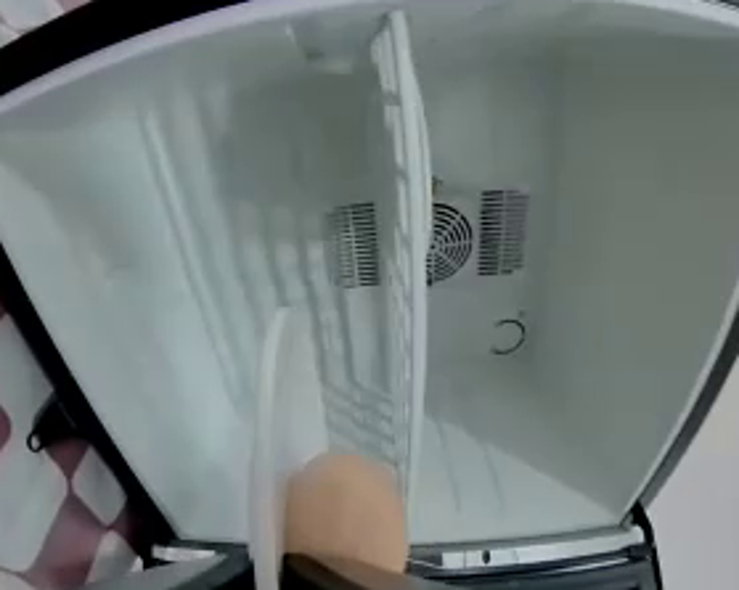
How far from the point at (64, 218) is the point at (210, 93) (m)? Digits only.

0.178

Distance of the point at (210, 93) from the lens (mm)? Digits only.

322

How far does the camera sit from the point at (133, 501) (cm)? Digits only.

28.4

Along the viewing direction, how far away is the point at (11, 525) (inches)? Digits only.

6.4

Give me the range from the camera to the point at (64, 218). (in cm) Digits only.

20.9

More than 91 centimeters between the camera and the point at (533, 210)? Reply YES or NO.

NO

